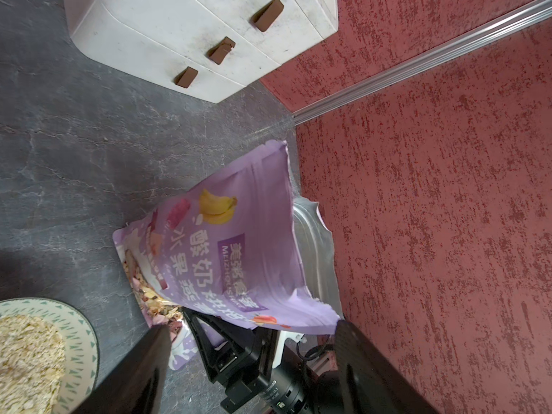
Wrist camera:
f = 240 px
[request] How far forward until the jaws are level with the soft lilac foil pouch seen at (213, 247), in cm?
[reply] 6.5 centimetres
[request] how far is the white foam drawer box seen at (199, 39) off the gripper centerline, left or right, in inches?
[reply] left: 2.7 inches
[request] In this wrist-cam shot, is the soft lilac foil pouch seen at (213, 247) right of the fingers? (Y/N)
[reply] N
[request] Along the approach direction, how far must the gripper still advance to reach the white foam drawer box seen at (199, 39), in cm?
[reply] 30.2 centimetres
